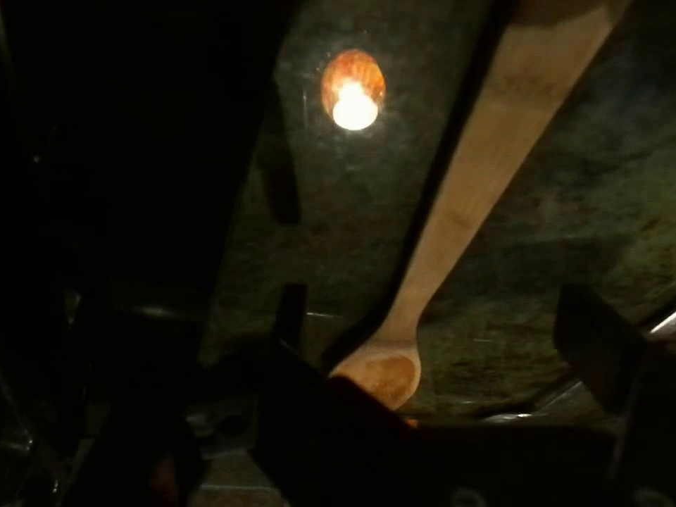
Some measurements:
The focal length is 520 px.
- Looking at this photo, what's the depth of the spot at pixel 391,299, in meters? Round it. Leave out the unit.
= 0.20
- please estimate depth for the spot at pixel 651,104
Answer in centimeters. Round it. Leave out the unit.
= 13
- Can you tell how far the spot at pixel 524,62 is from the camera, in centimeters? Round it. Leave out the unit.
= 11
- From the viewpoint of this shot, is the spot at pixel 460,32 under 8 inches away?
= yep
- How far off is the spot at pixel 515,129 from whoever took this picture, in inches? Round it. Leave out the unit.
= 5
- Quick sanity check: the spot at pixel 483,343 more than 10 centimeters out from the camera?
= yep
